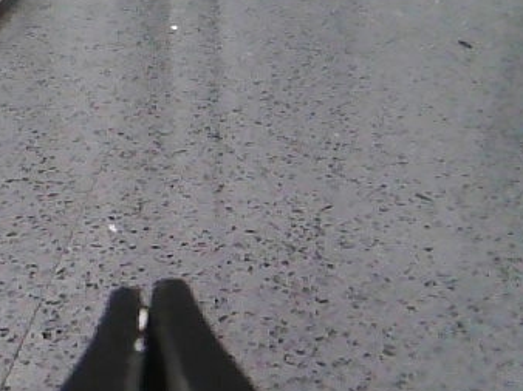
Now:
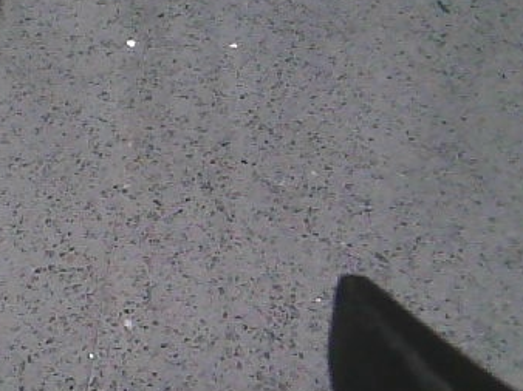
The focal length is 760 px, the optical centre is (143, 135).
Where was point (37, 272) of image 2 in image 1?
[8, 182]
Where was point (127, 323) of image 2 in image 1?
[111, 227]
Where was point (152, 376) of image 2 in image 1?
[137, 271]
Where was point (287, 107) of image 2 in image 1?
[304, 91]
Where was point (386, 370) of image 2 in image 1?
on the gripper
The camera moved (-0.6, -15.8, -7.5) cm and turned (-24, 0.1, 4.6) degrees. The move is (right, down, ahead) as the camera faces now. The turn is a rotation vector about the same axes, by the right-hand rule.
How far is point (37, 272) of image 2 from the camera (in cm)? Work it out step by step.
Match in image 1: (8, 182)
Lens distortion: small
Without the rotation = (8, 182) rotated by (24, -0.1, -4.6) degrees = (-11, -136)
Shift in y = -136 - 272 = -408 px
Pixels from centre = -136 - 135 = -271 px
Depth = (focal length * move down - pixels from centre * move ahead) / shift = (760 * (-15.8) - (-271) * (-7.5)) / (-408) = (-12008 - 2032.5) / (-408) = -14040.5 / (-408) = 34.4 cm
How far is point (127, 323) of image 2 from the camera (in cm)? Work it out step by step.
Match in image 1: (111, 227)
Lens distortion: small
Without the rotation = (111, 227) rotated by (24, -0.1, -4.6) degrees = (103, -96)
Shift in y = -96 - 323 = -419 px
Pixels from centre = -96 - 135 = -231 px
Depth = (focal length * move down - pixels from centre * move ahead) / shift = (760 * (-15.8) - (-231) * (-7.5)) / (-419) = (-12008 - 1732.5) / (-419) = -13740.5 / (-419) = 32.8 cm
